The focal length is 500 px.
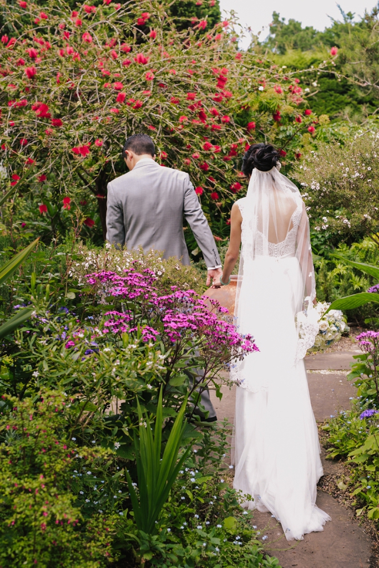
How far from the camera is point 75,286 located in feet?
8.93

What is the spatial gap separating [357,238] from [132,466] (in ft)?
21.2

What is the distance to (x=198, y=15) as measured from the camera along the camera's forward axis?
14102mm

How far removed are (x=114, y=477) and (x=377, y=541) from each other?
1.43m

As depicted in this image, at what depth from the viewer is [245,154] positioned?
3203 mm

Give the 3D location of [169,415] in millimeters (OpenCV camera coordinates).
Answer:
(-86, 565, 2166)

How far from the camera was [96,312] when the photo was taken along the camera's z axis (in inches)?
103

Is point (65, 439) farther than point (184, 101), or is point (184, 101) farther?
point (184, 101)

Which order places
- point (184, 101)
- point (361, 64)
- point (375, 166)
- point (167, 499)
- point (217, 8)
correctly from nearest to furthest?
point (167, 499) → point (375, 166) → point (184, 101) → point (361, 64) → point (217, 8)

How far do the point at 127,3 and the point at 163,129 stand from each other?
70.5 inches

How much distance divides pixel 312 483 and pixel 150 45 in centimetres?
517

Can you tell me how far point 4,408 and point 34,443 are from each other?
0.69 metres

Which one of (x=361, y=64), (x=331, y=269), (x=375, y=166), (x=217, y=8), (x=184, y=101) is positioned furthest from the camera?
(x=217, y=8)

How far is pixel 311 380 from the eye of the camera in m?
4.73

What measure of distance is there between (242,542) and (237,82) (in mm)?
5741

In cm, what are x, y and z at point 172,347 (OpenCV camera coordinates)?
(-7, 28, 219)

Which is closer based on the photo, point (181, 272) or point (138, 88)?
point (181, 272)

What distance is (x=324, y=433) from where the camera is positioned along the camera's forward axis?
3.67 meters

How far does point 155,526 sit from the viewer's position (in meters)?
1.98

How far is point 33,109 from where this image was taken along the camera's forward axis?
17.2 ft

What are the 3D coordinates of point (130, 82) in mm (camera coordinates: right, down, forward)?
(-667, -2264, 5668)

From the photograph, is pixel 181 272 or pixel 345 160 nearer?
pixel 181 272

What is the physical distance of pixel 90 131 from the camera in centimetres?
546
